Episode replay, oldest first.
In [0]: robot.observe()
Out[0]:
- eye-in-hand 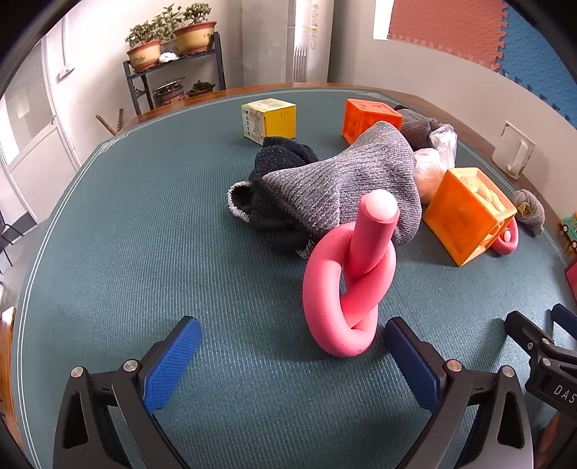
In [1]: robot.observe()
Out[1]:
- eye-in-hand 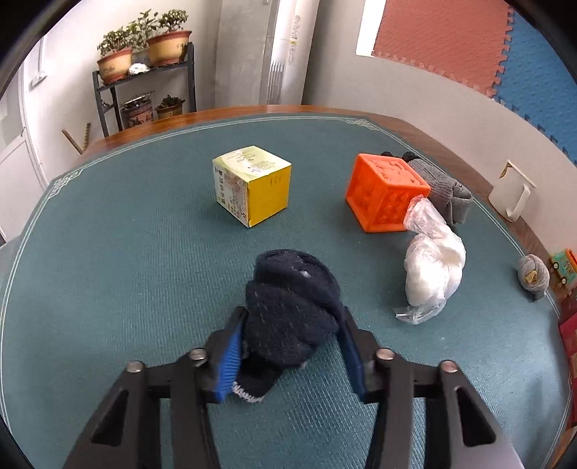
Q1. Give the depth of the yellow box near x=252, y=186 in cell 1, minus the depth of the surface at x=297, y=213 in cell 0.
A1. 25 millimetres

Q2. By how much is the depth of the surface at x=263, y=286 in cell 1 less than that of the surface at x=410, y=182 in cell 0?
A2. 31 millimetres

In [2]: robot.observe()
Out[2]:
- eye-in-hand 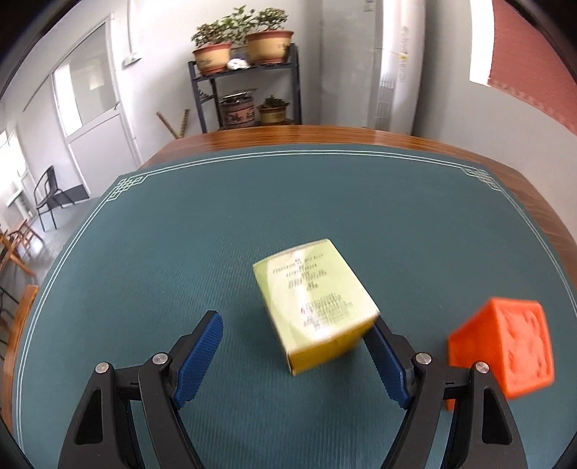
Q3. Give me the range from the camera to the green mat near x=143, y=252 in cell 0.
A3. approximately 164 millimetres

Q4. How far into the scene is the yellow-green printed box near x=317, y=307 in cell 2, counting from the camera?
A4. approximately 84 millimetres

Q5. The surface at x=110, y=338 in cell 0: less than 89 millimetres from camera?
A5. no

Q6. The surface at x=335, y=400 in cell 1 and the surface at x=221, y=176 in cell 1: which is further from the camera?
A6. the surface at x=221, y=176 in cell 1

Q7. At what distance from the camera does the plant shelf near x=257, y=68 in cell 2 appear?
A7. approximately 834 millimetres

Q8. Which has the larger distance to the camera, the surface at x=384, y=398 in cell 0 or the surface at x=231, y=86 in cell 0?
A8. the surface at x=231, y=86 in cell 0

